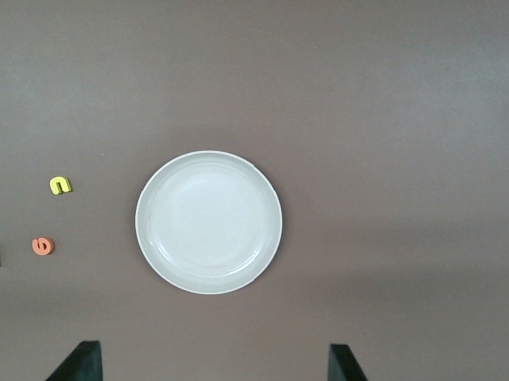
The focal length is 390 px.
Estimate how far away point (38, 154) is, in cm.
52.8
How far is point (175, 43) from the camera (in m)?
0.507
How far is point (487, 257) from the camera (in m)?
0.559
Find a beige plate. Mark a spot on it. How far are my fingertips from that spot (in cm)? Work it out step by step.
Where the fingertips would meet: pixel (218, 352), depth ≈ 16.4 cm
Beige plate: pixel (209, 222), depth ≈ 54.2 cm
Forward = object depth - fingertip depth = 54.2 - 16.4 = 37.8 cm
Right of the fingertips ≈ -3.8 cm
Down from the fingertips ≈ -4.4 cm
Distance = √(forward² + right² + down²) = √(37.8² + (-3.8)² + (-4.4)²) = 38.2 cm
